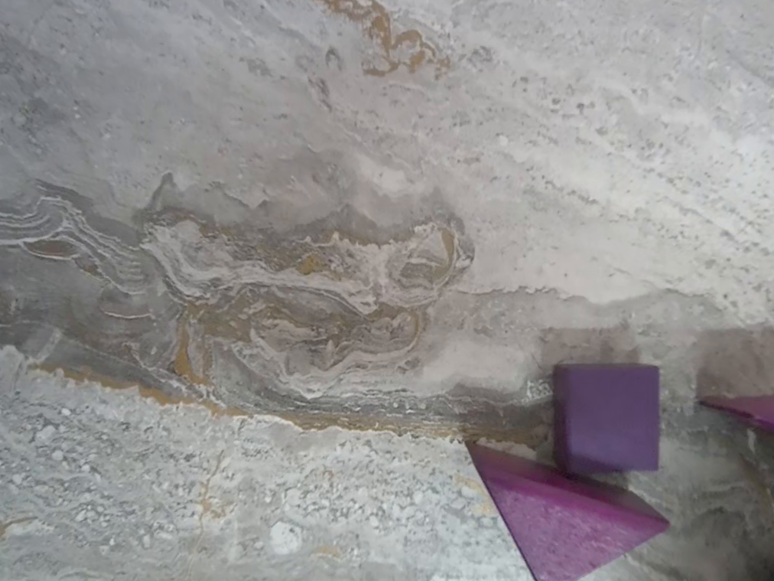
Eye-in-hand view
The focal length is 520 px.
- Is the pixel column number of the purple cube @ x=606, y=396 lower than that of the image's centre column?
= no
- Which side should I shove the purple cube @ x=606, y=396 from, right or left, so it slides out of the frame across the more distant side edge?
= right
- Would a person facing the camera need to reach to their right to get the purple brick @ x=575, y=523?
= no
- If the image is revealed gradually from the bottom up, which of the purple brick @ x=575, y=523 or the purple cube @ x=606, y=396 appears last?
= the purple cube
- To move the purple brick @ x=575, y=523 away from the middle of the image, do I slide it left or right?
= right
